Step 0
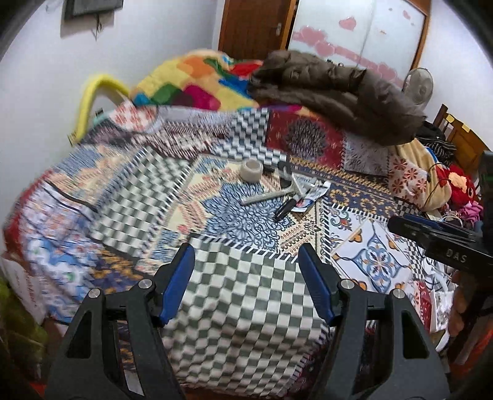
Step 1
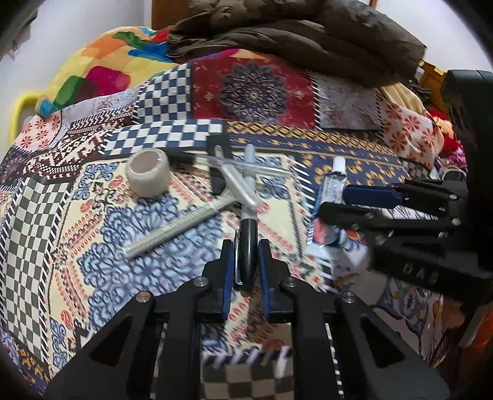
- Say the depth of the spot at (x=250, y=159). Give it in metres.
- Its depth is about 0.166m.
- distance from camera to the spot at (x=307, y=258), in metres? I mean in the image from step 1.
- Close to 0.131m.
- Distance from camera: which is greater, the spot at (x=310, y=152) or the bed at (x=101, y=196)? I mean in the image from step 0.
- The farther one is the spot at (x=310, y=152).
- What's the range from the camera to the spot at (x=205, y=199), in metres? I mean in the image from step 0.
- Roughly 0.289m from the viewpoint.
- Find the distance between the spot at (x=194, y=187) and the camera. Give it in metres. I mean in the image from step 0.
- Maybe 0.303m.
